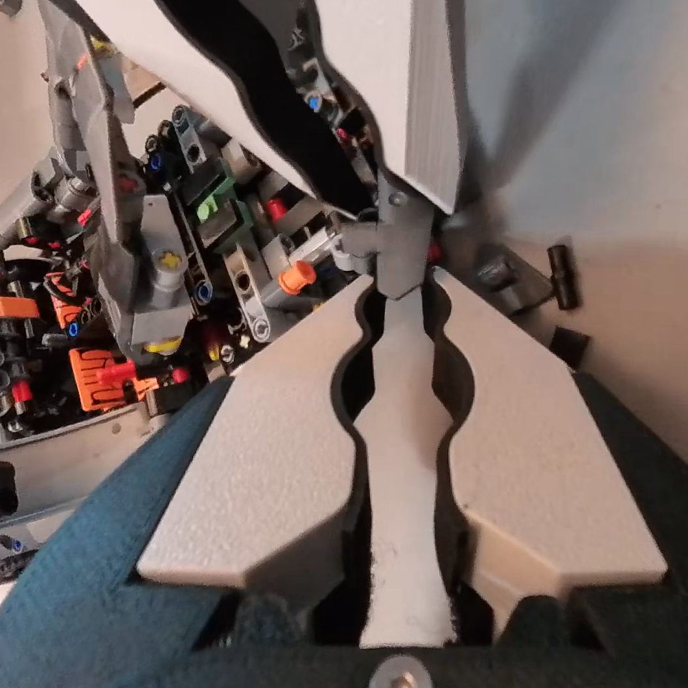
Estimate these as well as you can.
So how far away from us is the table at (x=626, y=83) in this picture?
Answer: That's 11.7 centimetres.
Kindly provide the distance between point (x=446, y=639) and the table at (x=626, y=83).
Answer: approx 15.5 centimetres
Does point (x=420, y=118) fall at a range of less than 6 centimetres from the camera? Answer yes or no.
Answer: no
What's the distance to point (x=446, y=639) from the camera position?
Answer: Point (x=446, y=639) sits about 14.8 centimetres away.
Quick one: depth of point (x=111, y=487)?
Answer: 7.9 centimetres.
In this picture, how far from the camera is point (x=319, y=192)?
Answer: It's about 12.0 centimetres away.
